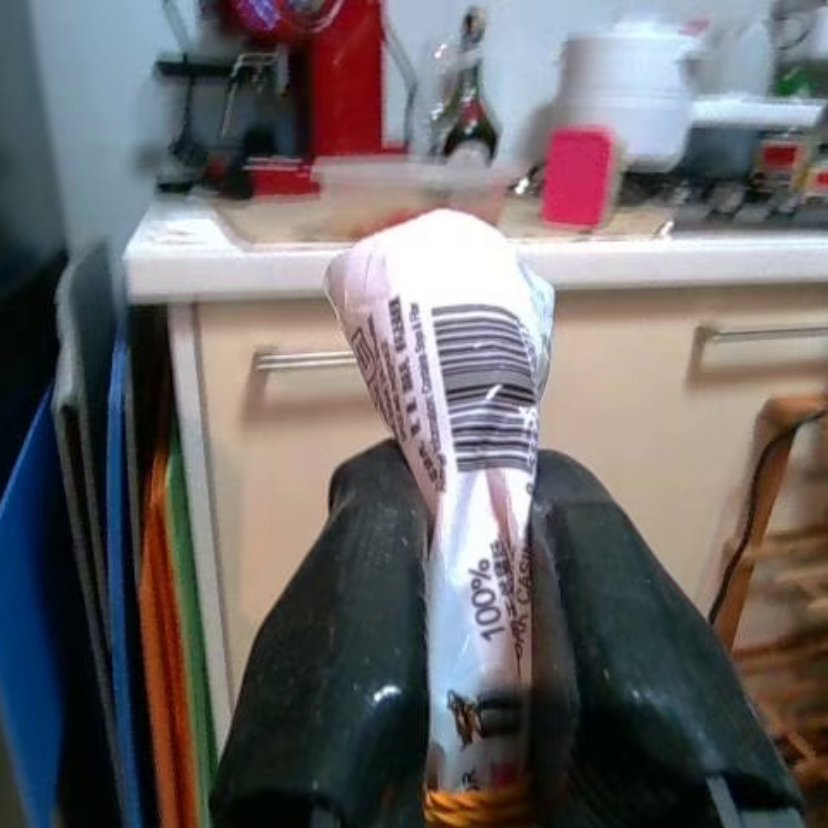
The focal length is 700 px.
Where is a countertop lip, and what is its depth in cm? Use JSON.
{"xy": [181, 257], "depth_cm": 52.7}
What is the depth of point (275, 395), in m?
0.598
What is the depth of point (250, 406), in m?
0.596
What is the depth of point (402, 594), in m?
0.064
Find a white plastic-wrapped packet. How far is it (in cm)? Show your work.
Location: (445, 319)
Opposite edges: (424, 215), (527, 724)
Apparent size = √((527 − 424)² + (724 − 215)²) = 519 px
Real size ≈ 6.5 cm
Distance from the camera = focal length × real size ÷ apparent size = 700 × 6.5 ÷ 519 = 8.8 cm
